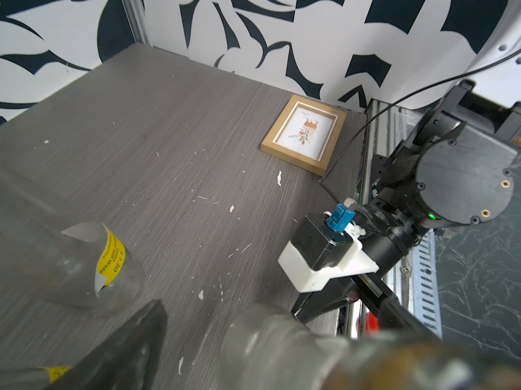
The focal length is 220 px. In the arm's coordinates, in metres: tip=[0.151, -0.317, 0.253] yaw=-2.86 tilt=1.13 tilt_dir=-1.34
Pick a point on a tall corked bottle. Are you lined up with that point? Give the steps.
Tall corked bottle: pixel (12, 228)
Going straight down, the gripper lands at: (251, 354)
Gap right in the picture ≈ -0.170 m
Gap up in the picture ≈ 0.056 m
Picture right, in the arm's axes = (cos(yaw), sin(yaw)) = (cos(-2.86), sin(-2.86)) = (-0.961, -0.278)
Picture up, in the arm's axes = (-sin(yaw), cos(yaw)) = (0.278, -0.961)
Move = gap right × picture right + gap up × picture up = -0.170 × (-0.961, -0.278) + 0.056 × (0.278, -0.961) = (0.179, -0.007) m
New position = tip + move = (0.151, -0.317) + (0.179, -0.007) = (0.330, -0.324) m
Length of the move = √(0.179² + (-0.007)²) = 0.179 m
Lined up (within 0.02 m)? 0.179 ≥ 0.02, so no
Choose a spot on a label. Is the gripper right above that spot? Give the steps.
Label: pixel (112, 260)
Going straight down, the gripper lands at: (251, 354)
Gap right in the picture ≈ -0.149 m
Gap up in the picture ≈ 0.068 m
Picture right, in the arm's axes = (cos(yaw), sin(yaw)) = (cos(-2.86), sin(-2.86)) = (-0.961, -0.278)
Picture up, in the arm's axes = (-sin(yaw), cos(yaw)) = (0.278, -0.961)
Move = gap right × picture right + gap up × picture up = -0.149 × (-0.961, -0.278) + 0.068 × (0.278, -0.961) = (0.162, -0.024) m
New position = tip + move = (0.151, -0.317) + (0.162, -0.024) = (0.313, -0.341) m
Length of the move = √(0.162² + (-0.024)²) = 0.164 m
Lined up (within 0.02 m)? 0.164 ≥ 0.02, so no
